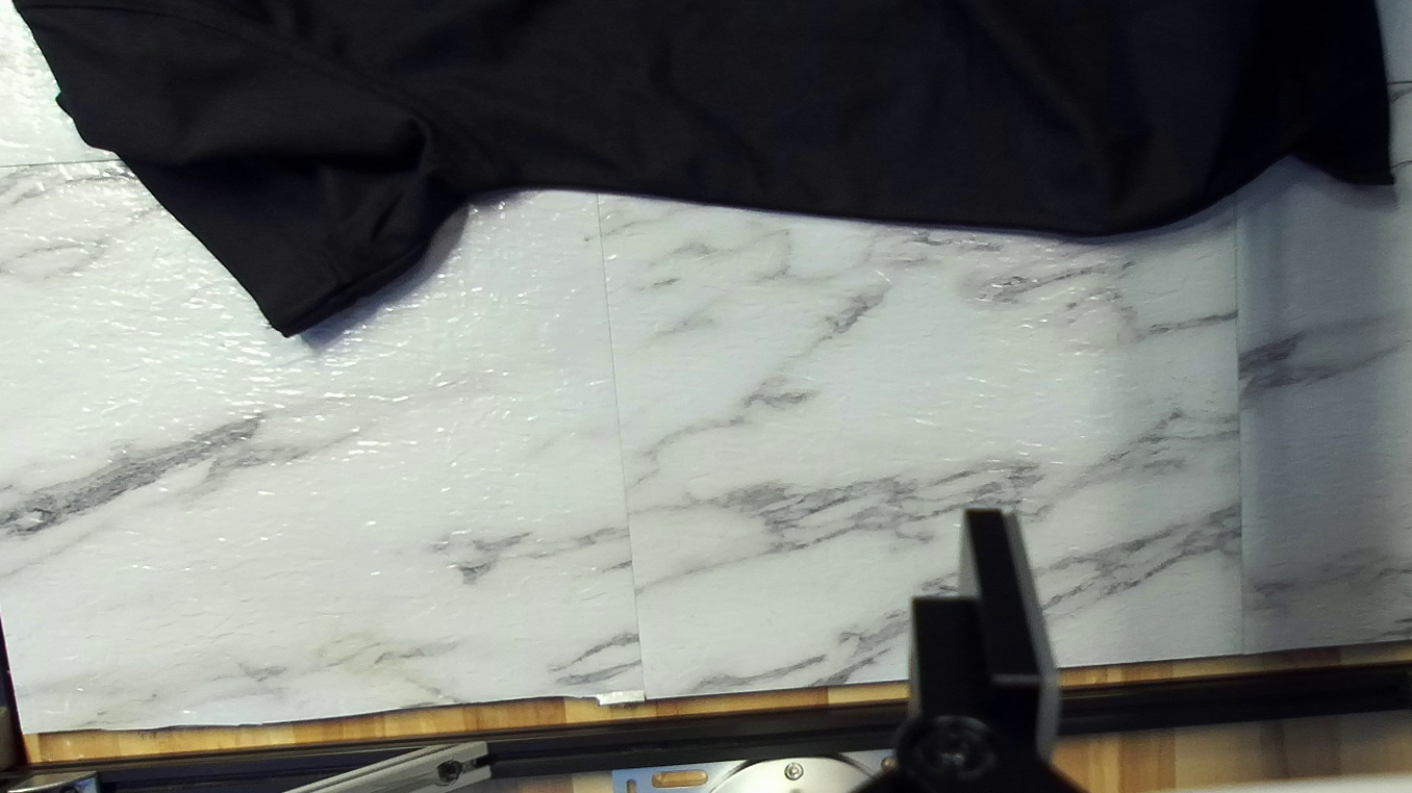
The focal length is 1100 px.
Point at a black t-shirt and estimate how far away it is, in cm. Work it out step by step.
Position in the image: (1056, 90)
Edges: (89, 141), (1385, 141)
Apparent size = 1385 - 89 = 1296 px
Physical size ≈ 59.8 cm
Depth = focal length · physical size / apparent size = 1100 · 59.8 / 1296 = 50.8 cm
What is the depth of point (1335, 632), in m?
0.57
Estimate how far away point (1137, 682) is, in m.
0.57
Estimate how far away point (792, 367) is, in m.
0.54
